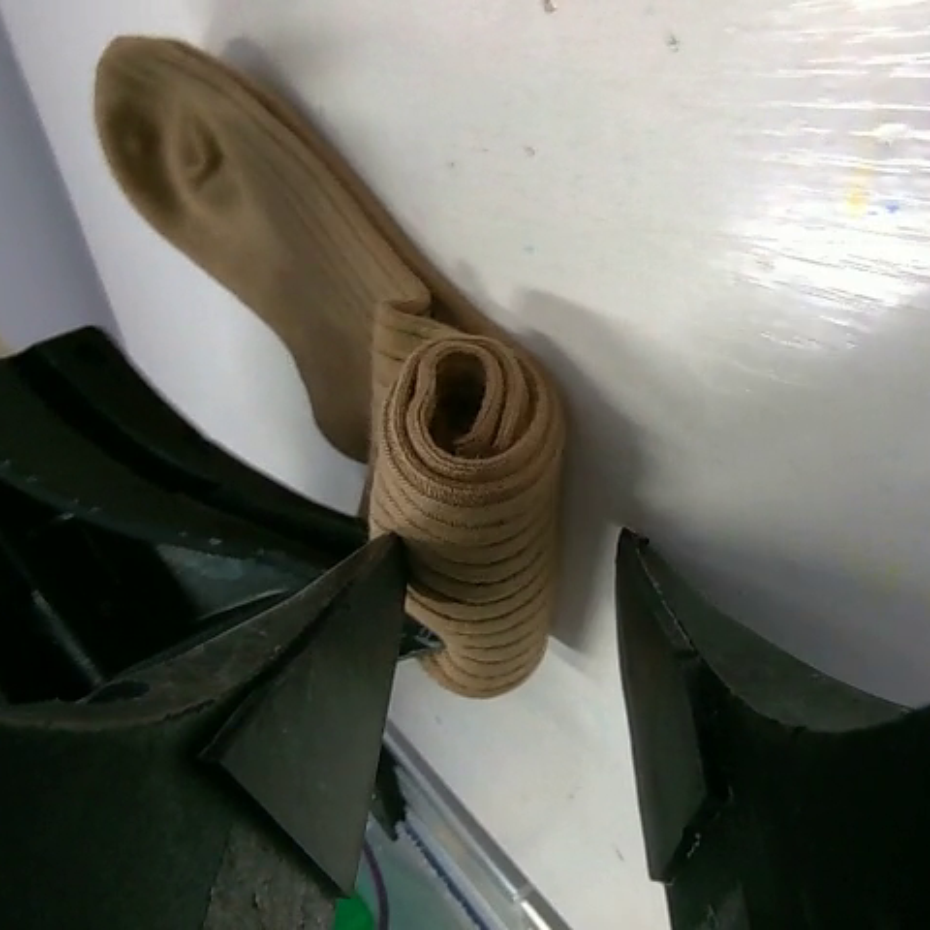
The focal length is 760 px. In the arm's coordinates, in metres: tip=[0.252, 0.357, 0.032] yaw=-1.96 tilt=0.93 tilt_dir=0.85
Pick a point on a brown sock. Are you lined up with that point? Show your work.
Brown sock: at (454, 417)
Where the gripper would land if it went straight down: (517, 551)
Error right in the picture: about -0.019 m
Error up in the picture: about 0.021 m
Picture right, in the arm's axes = (cos(yaw), sin(yaw)) = (cos(-1.96), sin(-1.96)) = (-0.379, -0.925)
Picture up, in the arm's axes = (-sin(yaw), cos(yaw)) = (0.925, -0.379)
Move = error right * picture right + error up * picture up = -0.019 * (-0.379, -0.925) + 0.021 * (0.925, -0.379) = (0.027, 0.010) m
Target = tip + move = (0.252, 0.357) + (0.027, 0.010) = (0.279, 0.367) m
Distance to move = sqrt(0.027^2 + 0.010^2) = 0.029 m
Lined up (within 0.02 m)? 0.029 >= 0.02, so no
